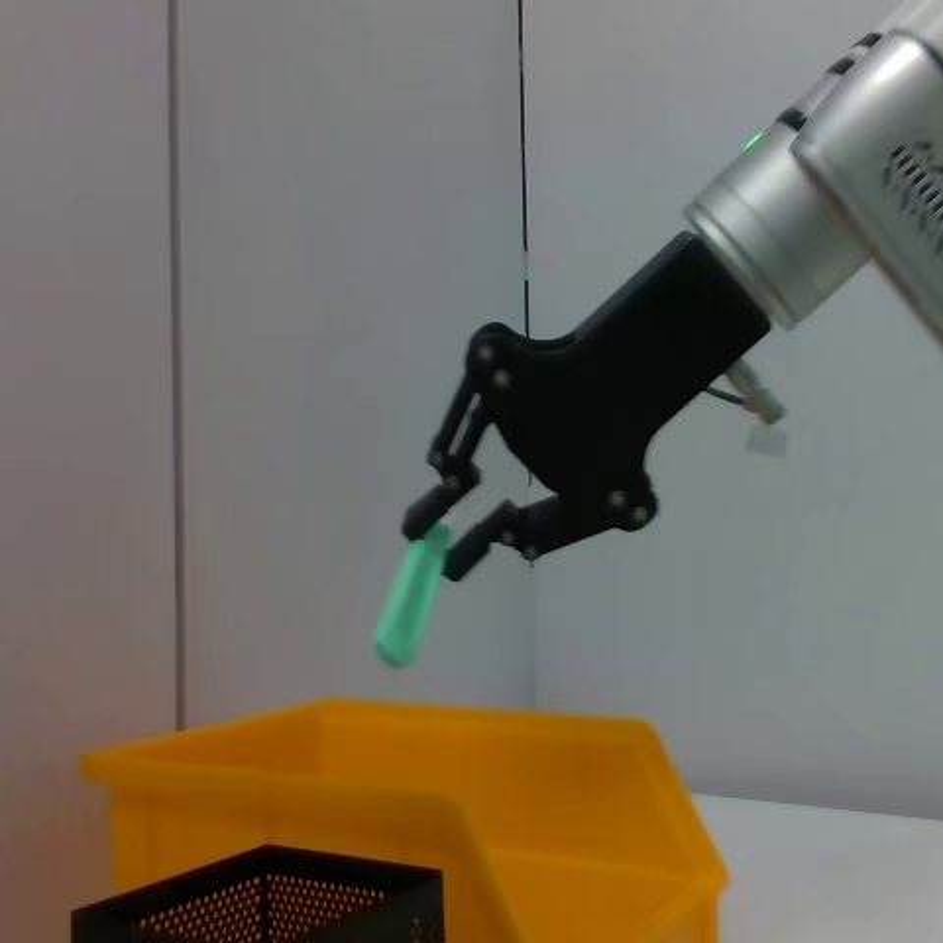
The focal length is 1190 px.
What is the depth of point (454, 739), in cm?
54.3
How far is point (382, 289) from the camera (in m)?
0.761
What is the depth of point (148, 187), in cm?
57.5
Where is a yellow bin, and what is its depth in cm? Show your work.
Pixel: (560, 826)
Endpoints: (112, 800), (711, 843)
Apparent size = √((711 − 112)² + (843 − 800)²) = 601 px
Actual size ≈ 23.5 cm
Distance from the camera = focal length × actual size ÷ apparent size = 1190 × 23.5 ÷ 601 = 46.5 cm
